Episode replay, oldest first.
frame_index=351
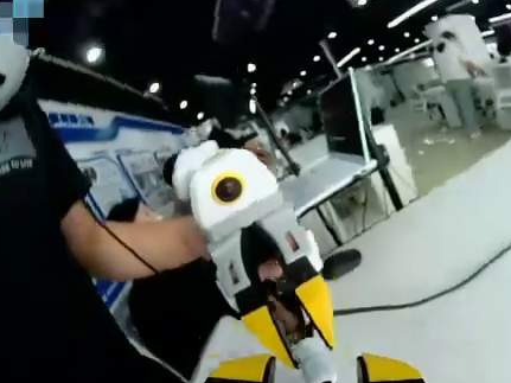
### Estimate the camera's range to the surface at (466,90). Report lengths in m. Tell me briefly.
That's 2.25 m.

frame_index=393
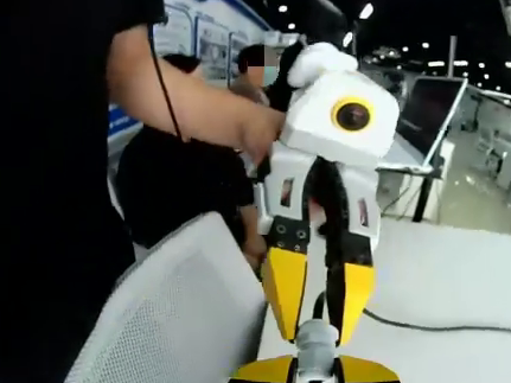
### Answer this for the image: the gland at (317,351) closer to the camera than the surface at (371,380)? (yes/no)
No.

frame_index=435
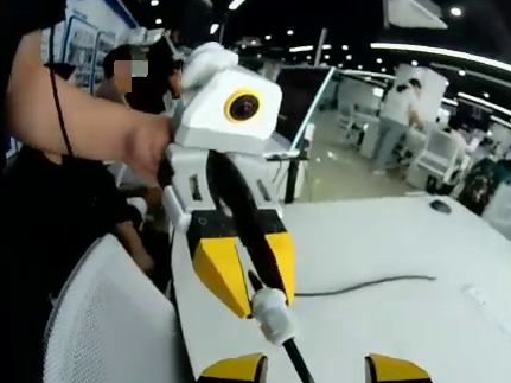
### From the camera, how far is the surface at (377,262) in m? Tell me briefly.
0.49 m from the camera.

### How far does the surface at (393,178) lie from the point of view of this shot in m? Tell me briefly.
About 3.44 m.

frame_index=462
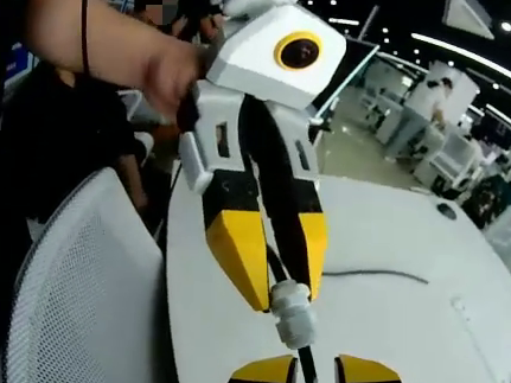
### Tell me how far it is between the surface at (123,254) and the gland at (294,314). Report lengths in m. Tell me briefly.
Estimated: 0.25 m.

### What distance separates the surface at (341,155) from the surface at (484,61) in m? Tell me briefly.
It's about 3.70 m.

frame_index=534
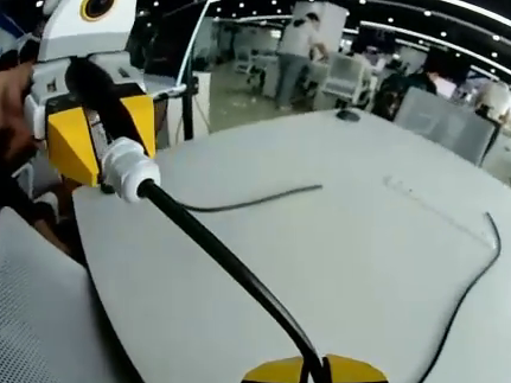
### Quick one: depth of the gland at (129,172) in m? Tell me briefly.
Roughly 0.10 m.

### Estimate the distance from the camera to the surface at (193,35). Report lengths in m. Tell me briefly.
0.51 m, roughly.

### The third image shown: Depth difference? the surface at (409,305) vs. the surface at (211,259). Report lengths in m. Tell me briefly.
0.24 m.

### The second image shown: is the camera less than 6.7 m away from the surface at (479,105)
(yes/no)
Yes.

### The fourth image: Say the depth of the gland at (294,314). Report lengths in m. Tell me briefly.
0.10 m.

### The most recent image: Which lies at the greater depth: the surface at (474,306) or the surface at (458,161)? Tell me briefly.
The surface at (458,161) is further.

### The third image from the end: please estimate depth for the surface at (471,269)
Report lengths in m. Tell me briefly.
The camera is 0.46 m from the surface at (471,269).

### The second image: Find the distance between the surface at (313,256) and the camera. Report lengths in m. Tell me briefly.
Estimated at 0.46 m.

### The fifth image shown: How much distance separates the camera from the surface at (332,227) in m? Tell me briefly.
Depth: 0.38 m.

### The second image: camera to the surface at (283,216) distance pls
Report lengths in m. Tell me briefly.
I'd estimate 0.15 m.

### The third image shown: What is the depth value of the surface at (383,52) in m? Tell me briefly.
Approximately 4.41 m.

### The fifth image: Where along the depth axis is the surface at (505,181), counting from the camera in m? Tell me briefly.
I'd say 2.02 m.

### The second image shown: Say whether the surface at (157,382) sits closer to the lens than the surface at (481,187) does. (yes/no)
Yes.

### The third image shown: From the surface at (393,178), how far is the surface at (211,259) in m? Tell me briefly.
Somewhere around 3.94 m.

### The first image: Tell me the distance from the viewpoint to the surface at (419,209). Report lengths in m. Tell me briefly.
The camera is 0.54 m from the surface at (419,209).

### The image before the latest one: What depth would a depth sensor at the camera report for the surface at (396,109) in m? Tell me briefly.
3.71 m, roughly.

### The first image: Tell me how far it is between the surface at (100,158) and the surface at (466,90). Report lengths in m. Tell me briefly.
About 4.18 m.

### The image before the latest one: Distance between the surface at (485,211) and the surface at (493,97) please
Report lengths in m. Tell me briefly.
Roughly 3.72 m in a straight line.

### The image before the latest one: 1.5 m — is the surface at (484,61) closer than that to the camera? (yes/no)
No.

